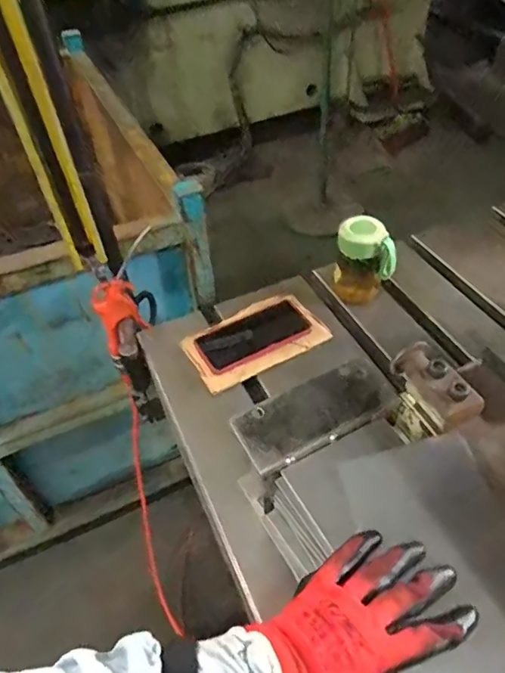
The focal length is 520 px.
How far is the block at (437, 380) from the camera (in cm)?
51.4
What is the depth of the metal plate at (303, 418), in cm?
53.4
